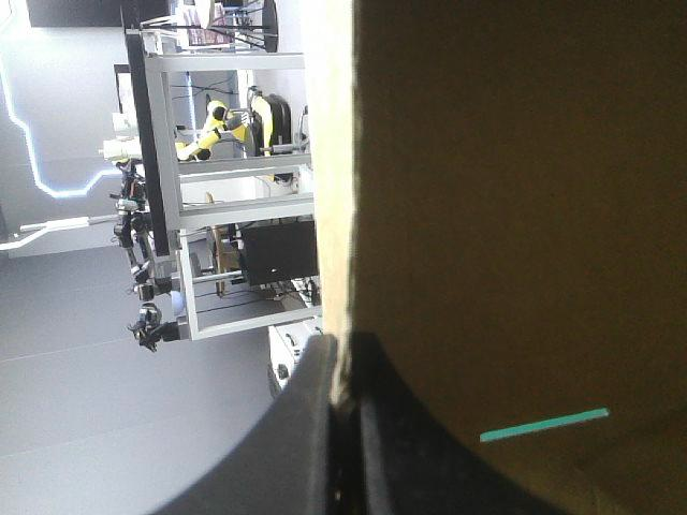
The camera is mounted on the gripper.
From where the picture was taken, the point at (85, 59) is about 2.33 m away.
The camera sees the point at (18, 45) at a depth of 2.23 m.
Measured in 3D, the distance from the point at (24, 58) to the point at (18, 45) is 0.05 m.
Looking at the point at (240, 337) and the point at (203, 410), what sits nearer the lens is the point at (203, 410).
The range from the camera to the point at (24, 58) is 2.24 m.
Between the point at (17, 442) and the point at (273, 41), the object deeper in the scene is the point at (273, 41).
